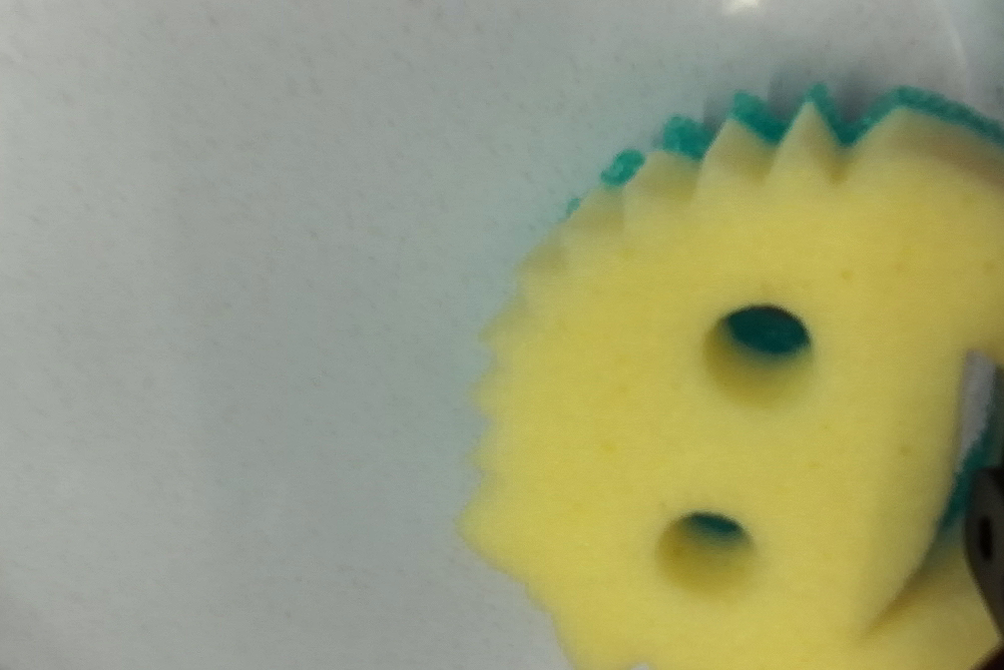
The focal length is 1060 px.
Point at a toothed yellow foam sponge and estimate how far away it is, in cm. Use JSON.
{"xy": [763, 295], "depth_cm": 14.0}
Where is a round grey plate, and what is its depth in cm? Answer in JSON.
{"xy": [138, 186], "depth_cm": 17.0}
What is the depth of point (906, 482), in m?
0.15
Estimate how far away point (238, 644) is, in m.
0.22
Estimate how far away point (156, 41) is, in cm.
16.0
